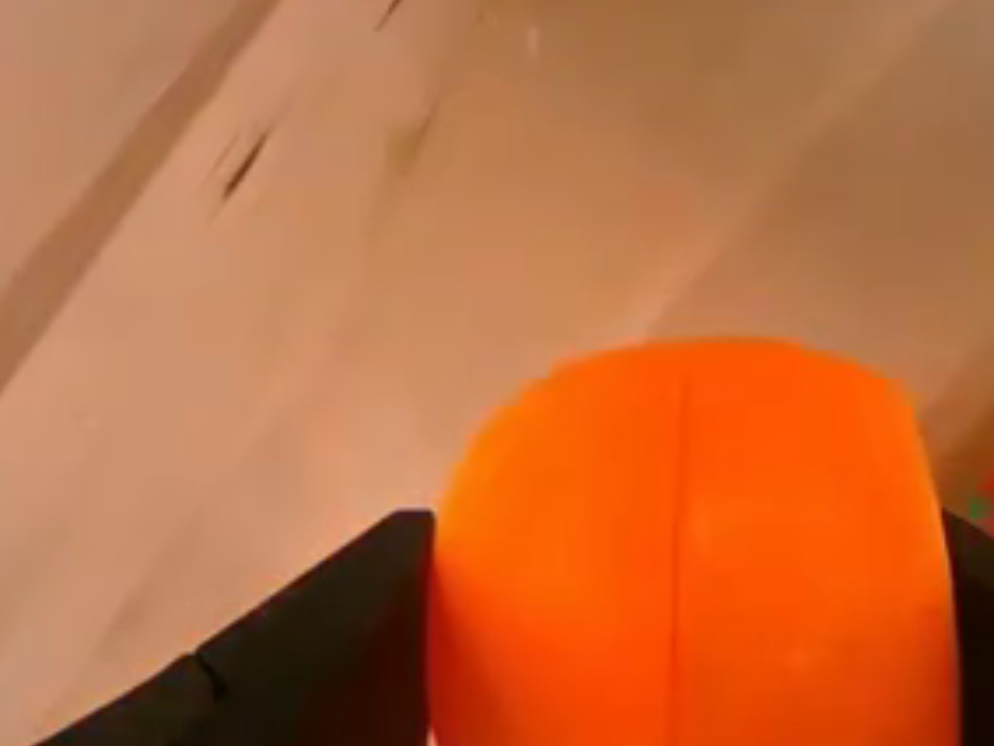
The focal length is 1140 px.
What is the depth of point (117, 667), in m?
0.237
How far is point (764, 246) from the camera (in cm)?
20.9
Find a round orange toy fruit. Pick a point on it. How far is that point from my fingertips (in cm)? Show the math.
Where the fingertips would meet: at (691, 576), depth ≈ 11.0 cm
Round orange toy fruit: at (691, 572), depth ≈ 8.4 cm
Ahead = object depth - fingertip depth = 8.4 - 11.0 = -2.6 cm
Right of the fingertips ≈ -0.2 cm
Down from the fingertips ≈ -0.5 cm
Straight-line distance = √(ahead² + right² + down²) = √((-2.6)² + (-0.2)² + (-0.5)²) = 2.7 cm
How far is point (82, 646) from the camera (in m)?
0.236
